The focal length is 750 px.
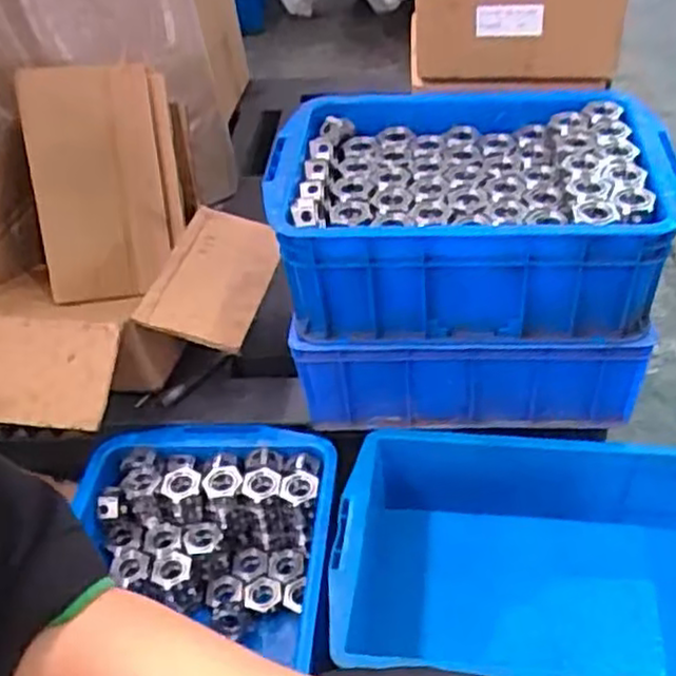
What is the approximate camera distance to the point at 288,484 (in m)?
0.905

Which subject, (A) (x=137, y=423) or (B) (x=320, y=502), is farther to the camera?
(A) (x=137, y=423)

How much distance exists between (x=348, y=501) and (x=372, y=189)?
0.358 metres

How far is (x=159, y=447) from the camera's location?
968 millimetres

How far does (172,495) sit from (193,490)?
26mm

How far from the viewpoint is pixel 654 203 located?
2.456ft

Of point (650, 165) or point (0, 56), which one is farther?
point (0, 56)

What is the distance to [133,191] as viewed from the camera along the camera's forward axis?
3.429 ft

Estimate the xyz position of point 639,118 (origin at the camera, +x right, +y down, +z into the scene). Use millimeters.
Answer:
(356, -257, 878)

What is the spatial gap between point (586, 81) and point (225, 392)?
0.625m

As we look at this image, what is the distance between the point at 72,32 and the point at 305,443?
2.151ft

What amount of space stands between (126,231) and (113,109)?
0.154 meters

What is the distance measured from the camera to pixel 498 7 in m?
0.944

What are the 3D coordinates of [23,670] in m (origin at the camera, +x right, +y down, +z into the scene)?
(-0.110, 0.117, 0.264)

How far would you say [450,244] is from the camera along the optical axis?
74.5cm

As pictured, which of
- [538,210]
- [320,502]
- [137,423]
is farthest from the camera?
[137,423]

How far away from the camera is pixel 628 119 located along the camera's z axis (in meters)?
0.880

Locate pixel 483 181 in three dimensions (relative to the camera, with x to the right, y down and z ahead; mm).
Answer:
(168, -177, 863)

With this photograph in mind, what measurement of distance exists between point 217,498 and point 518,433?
37.8 cm

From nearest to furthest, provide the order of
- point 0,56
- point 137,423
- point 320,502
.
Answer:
point 320,502 < point 137,423 < point 0,56

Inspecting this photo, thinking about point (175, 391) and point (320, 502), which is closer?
point (320, 502)

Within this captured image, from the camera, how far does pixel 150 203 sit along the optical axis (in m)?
1.052

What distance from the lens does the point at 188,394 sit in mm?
1004
